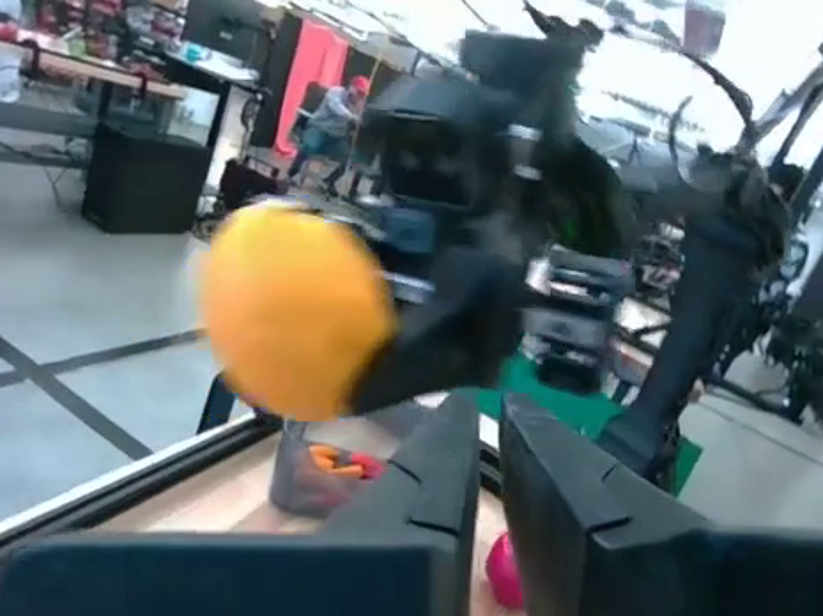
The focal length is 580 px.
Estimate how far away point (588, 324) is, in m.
0.23
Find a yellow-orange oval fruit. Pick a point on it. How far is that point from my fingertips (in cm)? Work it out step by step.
Where the fingertips would meet: at (493, 420), depth ≈ 11.0 cm
Yellow-orange oval fruit: at (298, 303), depth ≈ 17.2 cm
Forward = object depth - fingertip depth = 17.2 - 11.0 = 6.2 cm
Right of the fingertips ≈ -5.3 cm
Down from the fingertips ≈ -2.4 cm
Distance = √(forward² + right² + down²) = √(6.2² + (-5.3)² + (-2.4)²) = 8.5 cm
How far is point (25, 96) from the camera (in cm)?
305.1
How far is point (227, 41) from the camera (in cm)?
384.2
